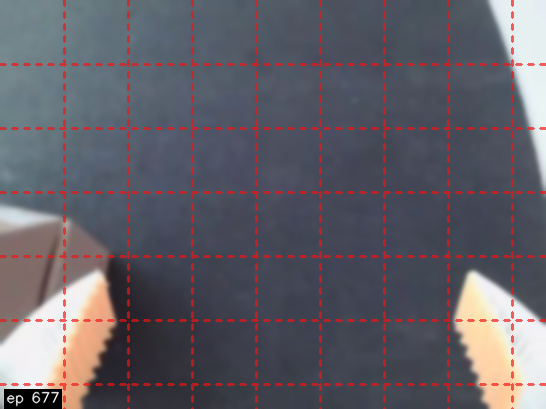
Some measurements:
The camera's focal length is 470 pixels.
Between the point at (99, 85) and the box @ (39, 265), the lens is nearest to the box @ (39, 265).
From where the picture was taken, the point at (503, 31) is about 18in away.
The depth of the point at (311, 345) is 13in.
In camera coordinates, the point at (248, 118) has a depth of 16in.
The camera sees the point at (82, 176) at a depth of 15in.
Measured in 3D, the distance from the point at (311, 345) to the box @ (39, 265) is 8in.
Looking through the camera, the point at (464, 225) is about 15in away.
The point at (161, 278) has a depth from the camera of 14in.
